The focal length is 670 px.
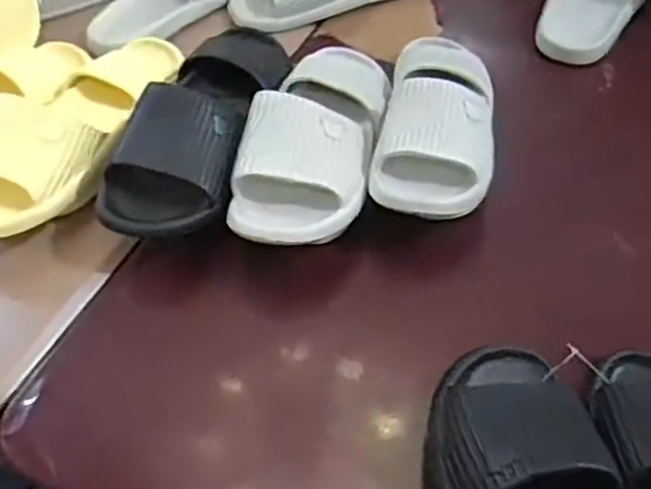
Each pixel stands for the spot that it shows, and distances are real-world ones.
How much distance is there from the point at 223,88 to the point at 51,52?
23.7 cm

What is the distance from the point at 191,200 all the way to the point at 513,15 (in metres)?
0.661

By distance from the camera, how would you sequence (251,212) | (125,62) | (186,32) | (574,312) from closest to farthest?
(251,212), (574,312), (125,62), (186,32)

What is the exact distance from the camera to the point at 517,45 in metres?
1.006

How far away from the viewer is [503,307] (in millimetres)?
674

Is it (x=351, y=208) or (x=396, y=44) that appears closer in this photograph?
(x=351, y=208)

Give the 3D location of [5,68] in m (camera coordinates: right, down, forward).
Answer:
(-0.343, -0.189, 0.729)

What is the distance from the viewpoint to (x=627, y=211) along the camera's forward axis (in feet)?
2.045

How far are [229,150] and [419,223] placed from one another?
0.191 meters

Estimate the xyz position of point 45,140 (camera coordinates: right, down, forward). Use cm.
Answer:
(-25.0, -9.3, 60.7)

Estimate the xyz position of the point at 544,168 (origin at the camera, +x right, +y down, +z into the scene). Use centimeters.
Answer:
(22.1, -7.6, 66.6)

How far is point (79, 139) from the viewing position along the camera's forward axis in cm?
61.5

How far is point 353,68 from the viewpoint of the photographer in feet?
2.428

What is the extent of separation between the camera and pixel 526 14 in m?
0.952

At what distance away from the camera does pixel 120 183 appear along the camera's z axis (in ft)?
1.899

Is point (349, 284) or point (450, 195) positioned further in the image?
point (349, 284)

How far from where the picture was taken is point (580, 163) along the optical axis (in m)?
0.655

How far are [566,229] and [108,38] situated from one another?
1.830 ft

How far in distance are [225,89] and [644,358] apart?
0.452 meters

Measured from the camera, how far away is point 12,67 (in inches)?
28.79

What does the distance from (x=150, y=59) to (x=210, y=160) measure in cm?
24.6

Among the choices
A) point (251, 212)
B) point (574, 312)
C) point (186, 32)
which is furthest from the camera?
point (186, 32)

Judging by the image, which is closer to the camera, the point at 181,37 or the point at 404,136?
the point at 404,136
